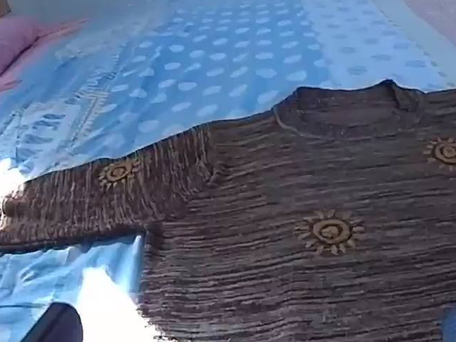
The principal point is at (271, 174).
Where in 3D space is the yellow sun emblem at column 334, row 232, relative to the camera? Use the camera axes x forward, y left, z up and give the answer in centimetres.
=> (34.5, -6.0, -3.9)
